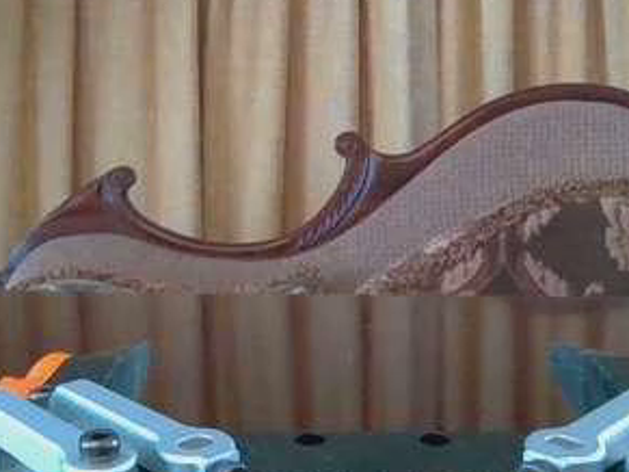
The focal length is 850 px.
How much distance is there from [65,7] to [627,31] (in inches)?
66.70

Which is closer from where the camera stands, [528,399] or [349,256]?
[528,399]

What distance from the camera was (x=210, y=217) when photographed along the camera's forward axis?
2600 mm

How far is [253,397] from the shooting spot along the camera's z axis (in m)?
0.520

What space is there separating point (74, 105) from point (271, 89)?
2.030 ft

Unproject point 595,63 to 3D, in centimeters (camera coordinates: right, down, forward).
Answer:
(83.0, -50.9, 246.5)

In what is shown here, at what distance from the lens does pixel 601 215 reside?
1.684m

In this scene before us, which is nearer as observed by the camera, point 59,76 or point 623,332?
point 623,332

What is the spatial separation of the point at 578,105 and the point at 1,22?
1748 millimetres

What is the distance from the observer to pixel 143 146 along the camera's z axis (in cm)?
260.0

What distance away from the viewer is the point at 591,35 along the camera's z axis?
8.063 ft

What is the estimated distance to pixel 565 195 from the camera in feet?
5.611

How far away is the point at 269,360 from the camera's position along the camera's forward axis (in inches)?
23.49

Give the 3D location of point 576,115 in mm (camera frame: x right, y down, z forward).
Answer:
(597, -276, 1917)

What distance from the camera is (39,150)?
261.3cm

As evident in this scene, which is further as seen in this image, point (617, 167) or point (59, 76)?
point (59, 76)

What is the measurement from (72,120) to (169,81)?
334 millimetres
